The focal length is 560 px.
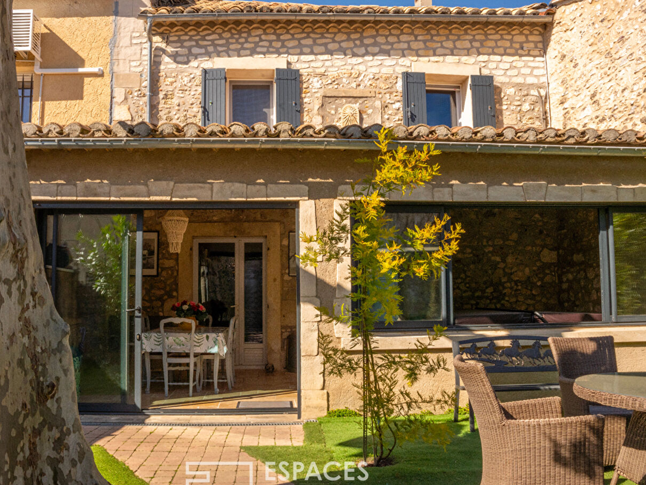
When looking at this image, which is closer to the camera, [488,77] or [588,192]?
[588,192]

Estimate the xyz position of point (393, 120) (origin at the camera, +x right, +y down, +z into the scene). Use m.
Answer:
(1.02, -1.78, 8.28)

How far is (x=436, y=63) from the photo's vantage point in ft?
27.9

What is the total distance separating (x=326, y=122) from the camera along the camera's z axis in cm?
820

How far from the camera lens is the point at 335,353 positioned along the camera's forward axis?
4008 mm

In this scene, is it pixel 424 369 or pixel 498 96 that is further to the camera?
pixel 498 96

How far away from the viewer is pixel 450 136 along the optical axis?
5295mm

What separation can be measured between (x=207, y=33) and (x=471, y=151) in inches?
189

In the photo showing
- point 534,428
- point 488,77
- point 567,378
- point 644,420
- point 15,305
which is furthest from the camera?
point 488,77

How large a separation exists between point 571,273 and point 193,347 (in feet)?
22.4

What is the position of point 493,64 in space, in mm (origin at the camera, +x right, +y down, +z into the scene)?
(2569, -2687, 8673)

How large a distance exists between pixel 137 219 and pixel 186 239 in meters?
3.49

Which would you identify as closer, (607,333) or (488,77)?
(607,333)

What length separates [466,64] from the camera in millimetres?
8569

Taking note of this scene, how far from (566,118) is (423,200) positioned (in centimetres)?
415

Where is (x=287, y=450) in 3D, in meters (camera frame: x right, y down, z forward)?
(-0.28, 1.65, 4.48)

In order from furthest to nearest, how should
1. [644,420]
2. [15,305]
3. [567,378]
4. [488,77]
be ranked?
[488,77] > [567,378] > [644,420] > [15,305]

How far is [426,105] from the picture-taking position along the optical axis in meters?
8.48

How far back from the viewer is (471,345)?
525cm

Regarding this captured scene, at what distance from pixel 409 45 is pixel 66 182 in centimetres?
544

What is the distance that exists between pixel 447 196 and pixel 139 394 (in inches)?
147

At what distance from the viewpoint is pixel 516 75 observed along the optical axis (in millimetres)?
8740

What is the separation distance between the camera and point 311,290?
218 inches
